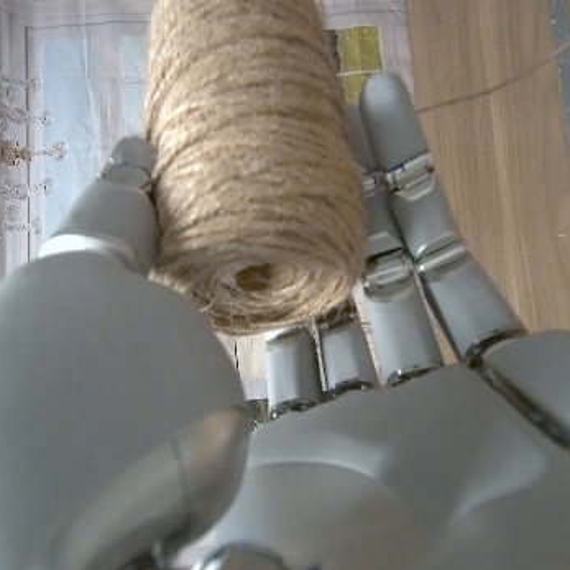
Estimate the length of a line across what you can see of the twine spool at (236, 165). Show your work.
Actual size ≈ 5.0 cm
Edge pixels: (157, 170), (352, 159)
Size in the image = √((352 - 157)² + (170 - 159)²) = 195 px
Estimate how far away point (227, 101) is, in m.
0.089
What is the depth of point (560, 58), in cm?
32.2
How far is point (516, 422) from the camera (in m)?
0.062
